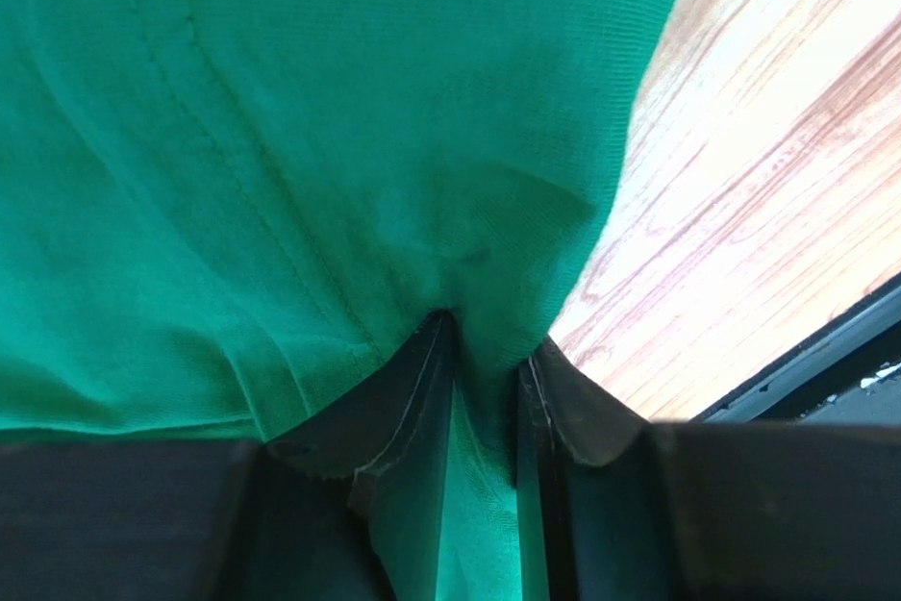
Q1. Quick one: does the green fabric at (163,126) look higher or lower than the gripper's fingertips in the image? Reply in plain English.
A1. In the image, the green fabric at (163,126) appears higher than the gripper's fingertips.

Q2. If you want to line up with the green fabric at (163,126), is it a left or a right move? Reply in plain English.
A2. Horizontally, the green fabric at (163,126) is offset from the gripper to the left.

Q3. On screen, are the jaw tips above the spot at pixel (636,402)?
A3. Yes.

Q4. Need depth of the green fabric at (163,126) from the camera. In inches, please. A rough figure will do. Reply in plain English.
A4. The camera depth at the green fabric at (163,126) is 4 inches.

